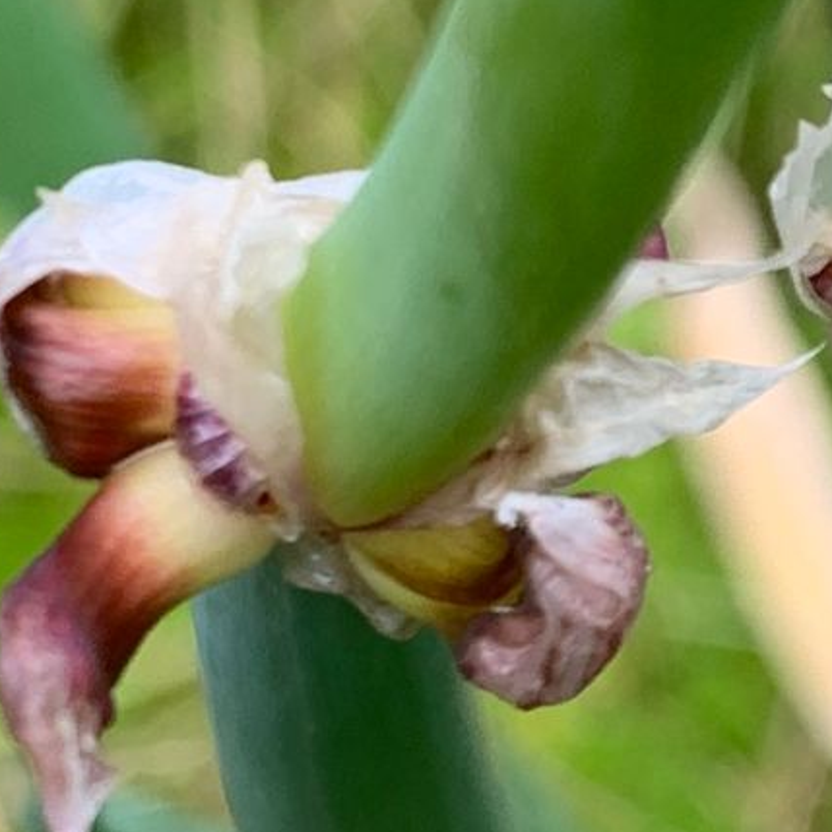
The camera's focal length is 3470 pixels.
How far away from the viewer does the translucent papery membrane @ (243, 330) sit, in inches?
About 6.8 inches.

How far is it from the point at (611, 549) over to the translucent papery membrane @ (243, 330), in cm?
About 2.3 centimeters.

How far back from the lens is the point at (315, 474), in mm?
About 173 millimeters.

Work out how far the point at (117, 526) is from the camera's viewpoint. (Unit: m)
About 0.180 meters.

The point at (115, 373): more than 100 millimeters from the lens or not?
Yes.

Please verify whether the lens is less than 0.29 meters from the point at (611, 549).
Yes.

